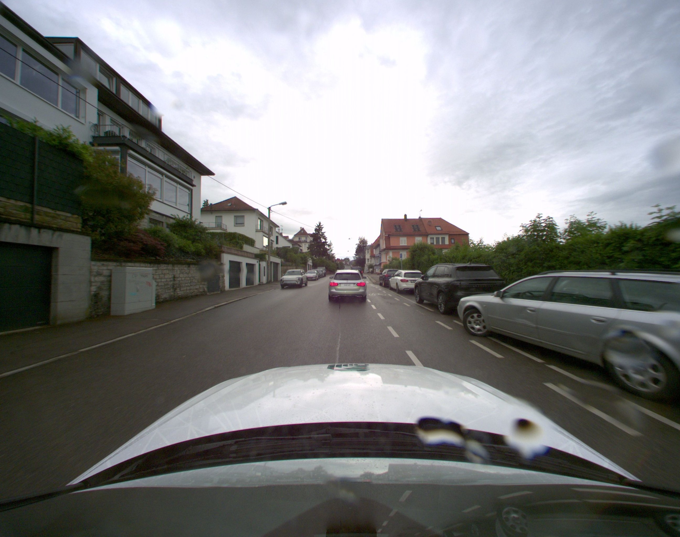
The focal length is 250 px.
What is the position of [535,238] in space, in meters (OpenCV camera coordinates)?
(7.15, -1.05, 9.52)

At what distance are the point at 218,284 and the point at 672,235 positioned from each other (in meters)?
19.0

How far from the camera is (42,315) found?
7.10 m

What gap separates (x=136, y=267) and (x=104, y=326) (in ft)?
11.5

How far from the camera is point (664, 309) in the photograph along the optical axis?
10.6 feet

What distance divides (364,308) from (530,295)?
570cm

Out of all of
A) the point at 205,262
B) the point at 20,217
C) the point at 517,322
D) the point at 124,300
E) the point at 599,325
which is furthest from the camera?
the point at 205,262

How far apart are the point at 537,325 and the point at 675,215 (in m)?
4.97

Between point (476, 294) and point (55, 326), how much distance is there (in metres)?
11.3

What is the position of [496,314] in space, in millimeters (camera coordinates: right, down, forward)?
(2980, 927, 5008)

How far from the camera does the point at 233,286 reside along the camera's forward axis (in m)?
19.6

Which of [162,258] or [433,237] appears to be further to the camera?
[433,237]

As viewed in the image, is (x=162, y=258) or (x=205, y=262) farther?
(x=205, y=262)

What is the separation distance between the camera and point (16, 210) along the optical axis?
6577 mm

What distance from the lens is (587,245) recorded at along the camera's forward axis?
7.45 meters

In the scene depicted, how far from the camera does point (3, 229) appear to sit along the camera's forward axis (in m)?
6.16

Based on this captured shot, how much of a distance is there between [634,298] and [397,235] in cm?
5243

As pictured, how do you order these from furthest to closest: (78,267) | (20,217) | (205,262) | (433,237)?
1. (433,237)
2. (205,262)
3. (78,267)
4. (20,217)

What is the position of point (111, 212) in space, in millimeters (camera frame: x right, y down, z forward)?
(-8217, -1904, 8971)

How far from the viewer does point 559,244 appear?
8745 millimetres

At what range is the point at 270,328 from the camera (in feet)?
22.7

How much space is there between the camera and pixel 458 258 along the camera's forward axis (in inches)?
635
